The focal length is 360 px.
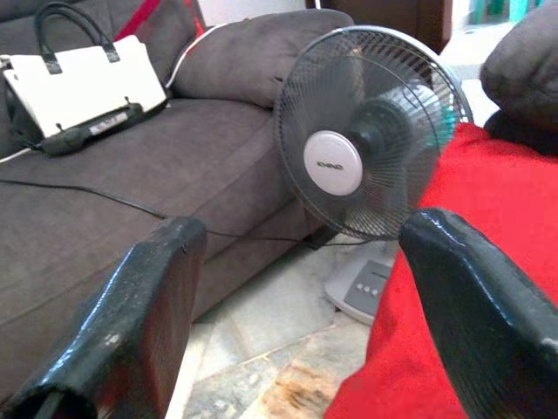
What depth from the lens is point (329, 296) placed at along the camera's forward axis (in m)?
0.799

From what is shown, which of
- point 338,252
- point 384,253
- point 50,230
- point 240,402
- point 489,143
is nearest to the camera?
point 489,143

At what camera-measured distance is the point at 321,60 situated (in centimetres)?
51.3

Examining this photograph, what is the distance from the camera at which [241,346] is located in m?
0.770

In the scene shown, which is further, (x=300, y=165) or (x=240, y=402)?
(x=240, y=402)

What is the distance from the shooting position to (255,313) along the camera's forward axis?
2.730ft

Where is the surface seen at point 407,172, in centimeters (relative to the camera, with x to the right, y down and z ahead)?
(17.3, -4.9, 48.4)

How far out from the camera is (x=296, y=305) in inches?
32.66

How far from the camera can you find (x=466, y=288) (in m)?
0.069

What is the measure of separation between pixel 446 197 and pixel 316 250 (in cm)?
59.9

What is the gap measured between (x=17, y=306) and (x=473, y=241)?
0.609 metres

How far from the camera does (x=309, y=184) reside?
22.72 inches

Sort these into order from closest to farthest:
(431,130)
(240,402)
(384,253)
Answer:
1. (431,130)
2. (240,402)
3. (384,253)

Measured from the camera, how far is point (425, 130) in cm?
45.3

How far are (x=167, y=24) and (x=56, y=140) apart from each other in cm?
50.6

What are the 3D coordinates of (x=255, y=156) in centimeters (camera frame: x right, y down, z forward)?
(-5.0, -9.7, 66.6)

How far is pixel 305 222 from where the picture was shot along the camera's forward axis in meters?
0.849

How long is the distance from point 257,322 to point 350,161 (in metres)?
0.483

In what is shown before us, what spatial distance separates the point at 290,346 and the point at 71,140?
59.0 cm

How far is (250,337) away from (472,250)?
771mm

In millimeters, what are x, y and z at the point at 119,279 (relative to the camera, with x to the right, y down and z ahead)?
(-30, 13, 65)

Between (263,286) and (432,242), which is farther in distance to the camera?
(263,286)

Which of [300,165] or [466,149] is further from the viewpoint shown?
[300,165]
